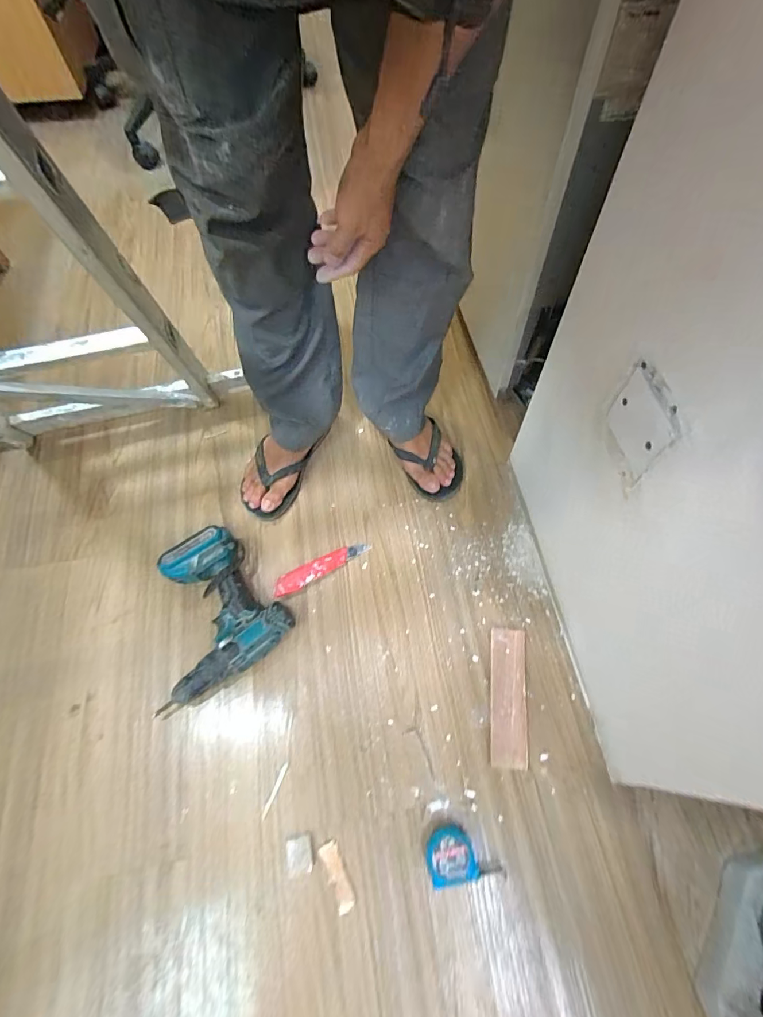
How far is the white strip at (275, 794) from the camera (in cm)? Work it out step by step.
Edge pixels: (287, 762), (261, 820)
True span ≈ 8.8 cm
Span in pixels = sqrt((287 - 261)^2 + (820 - 762)^2) = 64 px
Focal length ≈ 460 px
Distance from the camera = focal length * true span / span in pixels = 460 * 8.8 / 64 = 63.3 cm
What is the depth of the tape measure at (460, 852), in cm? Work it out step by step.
Edge pixels: (432, 885), (501, 864)
True span ≈ 9.3 cm
Span in pixels = sqrt((501 - 432)^2 + (885 - 864)^2) = 72 px
Distance from the camera = focal length * true span / span in pixels = 460 * 9.3 / 72 = 59.4 cm
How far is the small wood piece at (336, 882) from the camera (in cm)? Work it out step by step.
Edge pixels: (325, 842), (349, 913)
True span ≈ 9.6 cm
Span in pixels = sqrt((349 - 325)^2 + (913 - 842)^2) = 75 px
Distance from the camera = focal length * true span / span in pixels = 460 * 9.6 / 75 = 58.9 cm
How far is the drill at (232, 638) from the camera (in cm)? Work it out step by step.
Edge pixels: (208, 526), (207, 698)
True span ≈ 26.3 cm
Span in pixels = sqrt((208 - 207)^2 + (698 - 526)^2) = 172 px
Distance from the camera = focal length * true span / span in pixels = 460 * 26.3 / 172 = 70.3 cm
